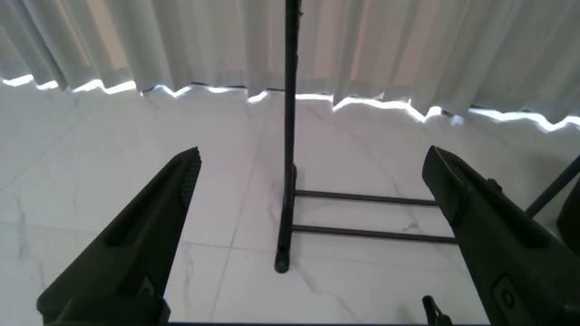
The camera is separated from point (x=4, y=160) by 3.6 feet.
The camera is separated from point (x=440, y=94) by 4.5 feet.
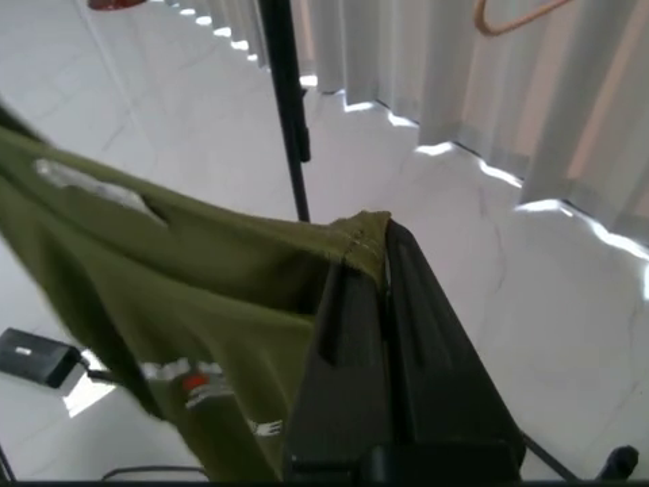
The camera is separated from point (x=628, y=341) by 3.3 feet.
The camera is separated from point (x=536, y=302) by 3.6 feet.
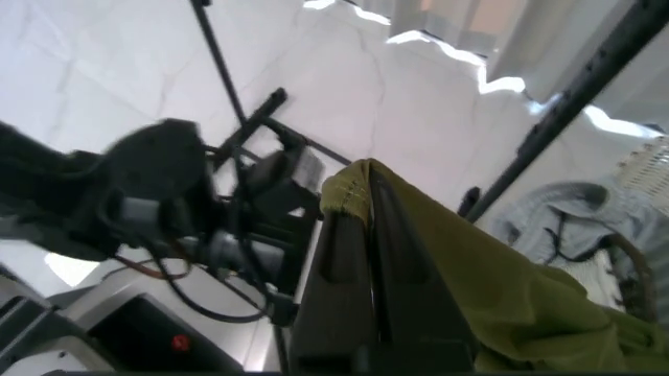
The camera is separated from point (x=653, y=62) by 3.0 feet.
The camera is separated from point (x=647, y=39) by 1.1 feet.
